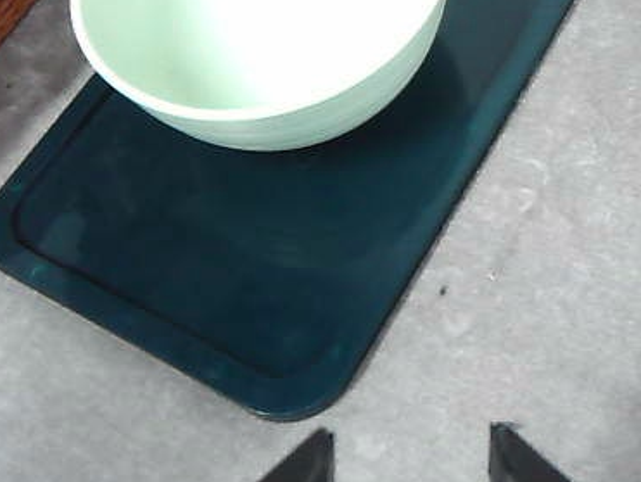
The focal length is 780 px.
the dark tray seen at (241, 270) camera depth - 29 centimetres.
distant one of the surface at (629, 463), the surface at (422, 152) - The surface at (422, 152).
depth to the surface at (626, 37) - 30 centimetres.
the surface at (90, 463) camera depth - 28 centimetres.
